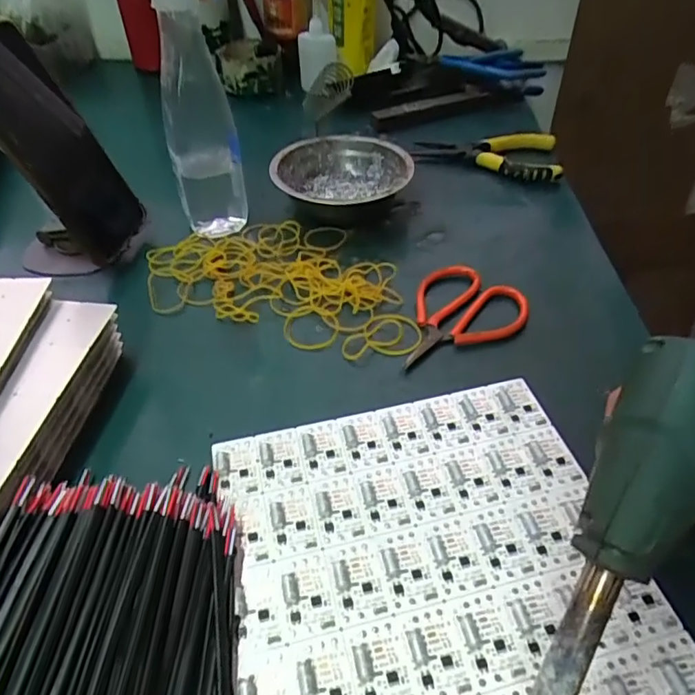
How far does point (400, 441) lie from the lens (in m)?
0.328

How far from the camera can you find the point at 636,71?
67.9cm

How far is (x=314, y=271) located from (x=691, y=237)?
683 mm

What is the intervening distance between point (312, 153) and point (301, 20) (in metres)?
0.266

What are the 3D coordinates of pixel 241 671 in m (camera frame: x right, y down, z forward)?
(-0.047, 0.146, 0.242)

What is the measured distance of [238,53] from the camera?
66.3 cm

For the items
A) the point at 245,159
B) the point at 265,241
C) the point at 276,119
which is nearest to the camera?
the point at 265,241

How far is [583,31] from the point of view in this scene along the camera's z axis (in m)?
0.668

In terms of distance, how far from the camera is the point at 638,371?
20.4 centimetres

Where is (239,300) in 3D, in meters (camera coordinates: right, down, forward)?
(-0.084, -0.037, 0.418)

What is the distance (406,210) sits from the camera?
1.653 feet

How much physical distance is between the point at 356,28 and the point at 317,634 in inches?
21.11

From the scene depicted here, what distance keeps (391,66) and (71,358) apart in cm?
46.6

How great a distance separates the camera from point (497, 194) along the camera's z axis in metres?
0.510

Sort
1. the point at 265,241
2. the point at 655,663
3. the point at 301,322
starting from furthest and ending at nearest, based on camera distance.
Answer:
the point at 265,241, the point at 301,322, the point at 655,663

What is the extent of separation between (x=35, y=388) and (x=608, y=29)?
0.710 m

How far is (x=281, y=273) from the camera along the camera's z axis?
0.433m

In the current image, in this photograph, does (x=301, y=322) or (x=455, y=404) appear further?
(x=301, y=322)

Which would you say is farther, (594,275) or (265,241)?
(265,241)

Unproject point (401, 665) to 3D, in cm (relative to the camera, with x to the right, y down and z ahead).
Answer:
(2.4, 14.3, 24.2)

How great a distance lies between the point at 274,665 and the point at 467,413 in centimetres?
17.7

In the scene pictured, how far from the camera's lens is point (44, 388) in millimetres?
307
